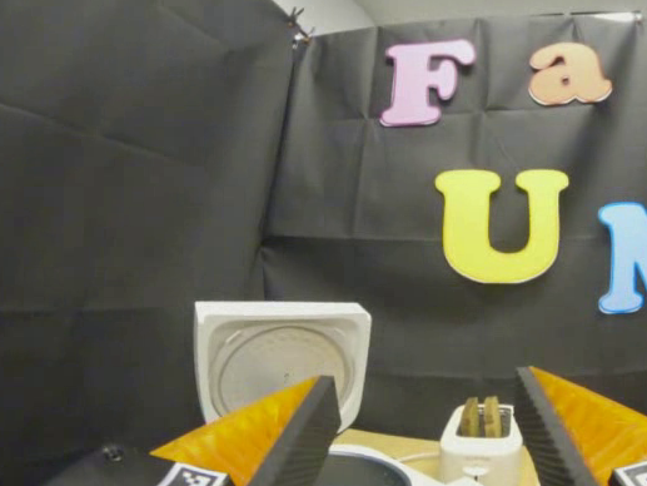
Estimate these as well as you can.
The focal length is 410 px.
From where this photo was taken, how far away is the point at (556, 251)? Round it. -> 0.83 metres
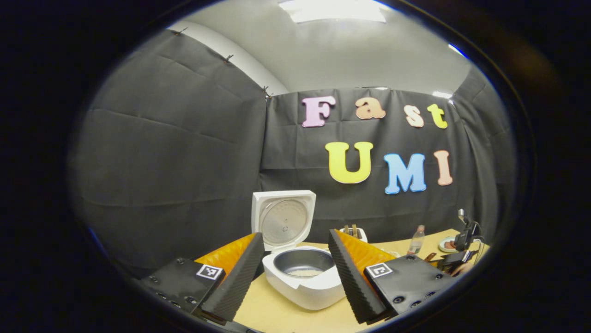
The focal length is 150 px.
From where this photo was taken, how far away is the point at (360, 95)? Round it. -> 1.04 metres
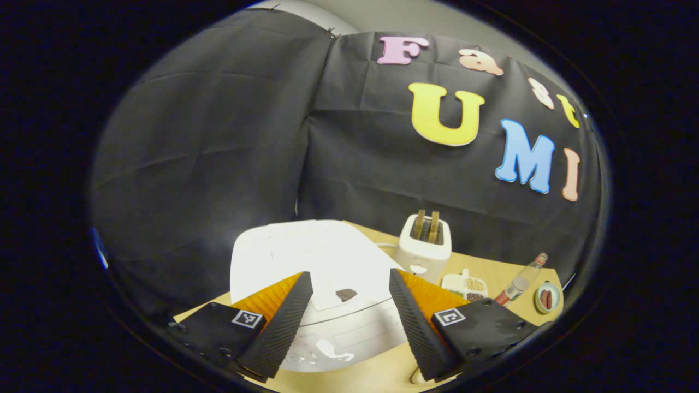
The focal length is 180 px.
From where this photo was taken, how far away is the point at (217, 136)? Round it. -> 0.39 metres
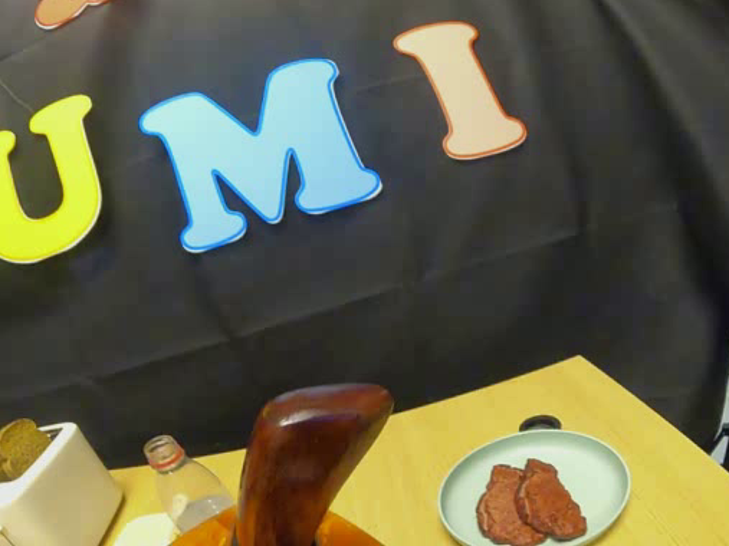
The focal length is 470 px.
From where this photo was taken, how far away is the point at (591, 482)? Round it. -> 0.40 metres
